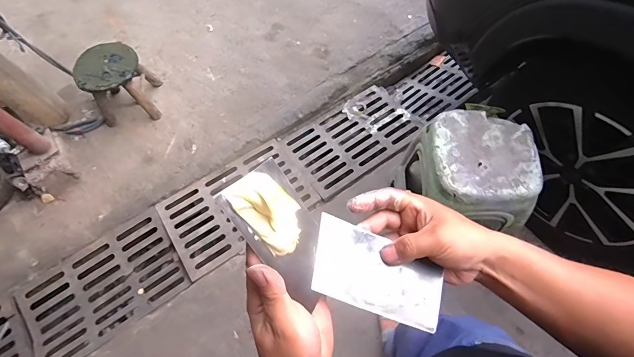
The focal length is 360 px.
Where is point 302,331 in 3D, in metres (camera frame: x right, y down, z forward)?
(-0.012, 0.122, 0.286)

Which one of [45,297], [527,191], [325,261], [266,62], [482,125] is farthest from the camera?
[266,62]

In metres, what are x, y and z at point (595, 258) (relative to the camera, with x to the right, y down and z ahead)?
(1.004, 0.288, 1.246)

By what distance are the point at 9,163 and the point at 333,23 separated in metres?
1.75

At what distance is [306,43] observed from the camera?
6.574 ft

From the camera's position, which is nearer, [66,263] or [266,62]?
[66,263]

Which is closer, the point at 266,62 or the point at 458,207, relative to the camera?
the point at 458,207

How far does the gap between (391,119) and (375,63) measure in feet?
1.24

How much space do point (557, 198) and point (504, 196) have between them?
460 mm

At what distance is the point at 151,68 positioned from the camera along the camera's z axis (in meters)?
1.97

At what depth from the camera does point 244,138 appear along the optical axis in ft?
5.70

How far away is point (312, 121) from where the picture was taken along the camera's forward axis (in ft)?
5.94

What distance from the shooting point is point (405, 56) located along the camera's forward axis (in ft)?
6.58

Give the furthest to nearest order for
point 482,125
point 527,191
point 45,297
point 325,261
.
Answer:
point 45,297
point 482,125
point 527,191
point 325,261

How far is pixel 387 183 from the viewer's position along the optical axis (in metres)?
1.52

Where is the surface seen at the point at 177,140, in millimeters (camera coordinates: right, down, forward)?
(-673, -184, 1750)

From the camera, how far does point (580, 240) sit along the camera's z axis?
1260 mm

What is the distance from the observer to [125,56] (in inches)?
64.04

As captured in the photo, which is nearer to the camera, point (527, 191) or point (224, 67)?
point (527, 191)

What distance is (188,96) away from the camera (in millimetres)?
1873

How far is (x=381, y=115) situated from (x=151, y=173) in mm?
1149

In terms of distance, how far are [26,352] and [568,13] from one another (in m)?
2.11

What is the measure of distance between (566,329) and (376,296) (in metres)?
0.18
